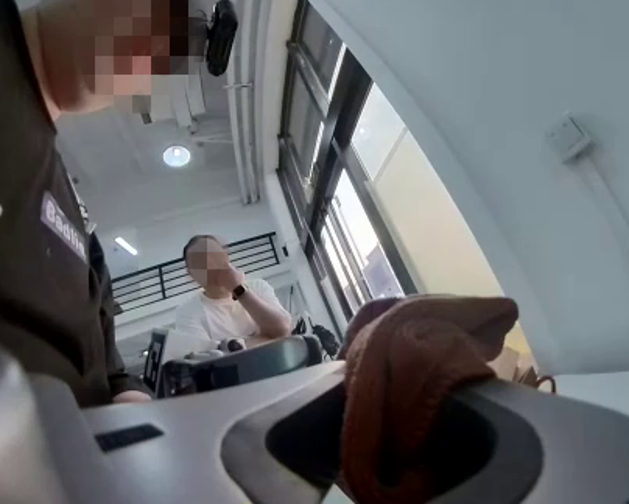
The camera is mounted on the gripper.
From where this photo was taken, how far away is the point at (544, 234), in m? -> Around 0.377 metres.
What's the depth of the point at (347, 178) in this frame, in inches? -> Depth: 77.6 inches.
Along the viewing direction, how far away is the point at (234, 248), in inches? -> Roughly 191.1 inches from the viewpoint.
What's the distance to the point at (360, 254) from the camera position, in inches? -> 83.2 inches, roughly.
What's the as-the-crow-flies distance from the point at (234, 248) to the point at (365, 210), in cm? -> ~373.3 centimetres
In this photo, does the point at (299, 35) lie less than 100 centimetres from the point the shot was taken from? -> No.
